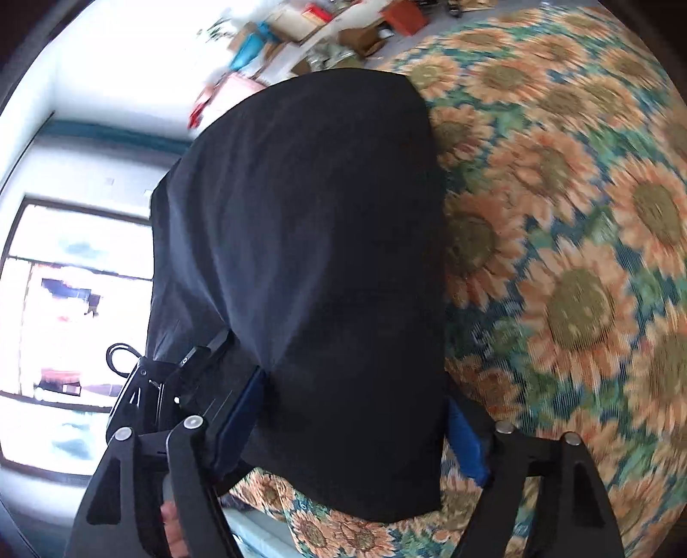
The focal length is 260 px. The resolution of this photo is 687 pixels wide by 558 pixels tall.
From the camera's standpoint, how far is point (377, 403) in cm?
9.8

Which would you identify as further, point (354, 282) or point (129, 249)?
point (129, 249)

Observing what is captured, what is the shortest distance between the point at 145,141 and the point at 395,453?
3.254m

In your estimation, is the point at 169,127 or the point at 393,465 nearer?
the point at 393,465

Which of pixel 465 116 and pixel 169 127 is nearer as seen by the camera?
pixel 465 116

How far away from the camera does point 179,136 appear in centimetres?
209.0

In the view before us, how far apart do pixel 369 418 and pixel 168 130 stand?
3250 mm

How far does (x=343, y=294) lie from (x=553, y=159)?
0.161 meters

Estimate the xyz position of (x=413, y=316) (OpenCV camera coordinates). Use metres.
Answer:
(0.027, 0.007, 0.103)

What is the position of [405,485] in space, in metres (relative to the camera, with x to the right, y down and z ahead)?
(0.026, 0.082, 0.093)

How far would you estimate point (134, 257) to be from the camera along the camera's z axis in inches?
75.37

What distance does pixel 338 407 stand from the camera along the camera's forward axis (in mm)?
100

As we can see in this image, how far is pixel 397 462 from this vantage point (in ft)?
0.309

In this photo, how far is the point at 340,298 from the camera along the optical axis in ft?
0.342

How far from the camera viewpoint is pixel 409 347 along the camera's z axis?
100 millimetres

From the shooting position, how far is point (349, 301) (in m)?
0.104

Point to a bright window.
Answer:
(78,301)

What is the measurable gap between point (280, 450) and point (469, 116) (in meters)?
0.254
